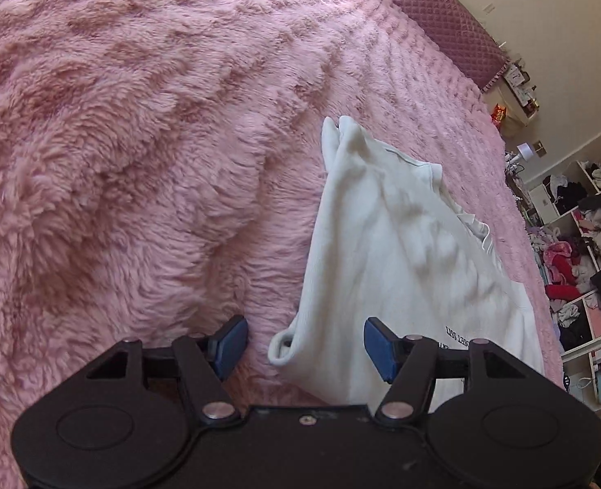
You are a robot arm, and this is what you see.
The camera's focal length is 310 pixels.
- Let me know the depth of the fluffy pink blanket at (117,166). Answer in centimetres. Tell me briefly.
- Around 12.3 cm.
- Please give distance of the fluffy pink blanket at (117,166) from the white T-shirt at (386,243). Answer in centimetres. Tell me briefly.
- Looks like 17.7 cm.
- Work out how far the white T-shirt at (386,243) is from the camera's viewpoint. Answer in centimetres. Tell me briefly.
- The depth is 21.1 cm.
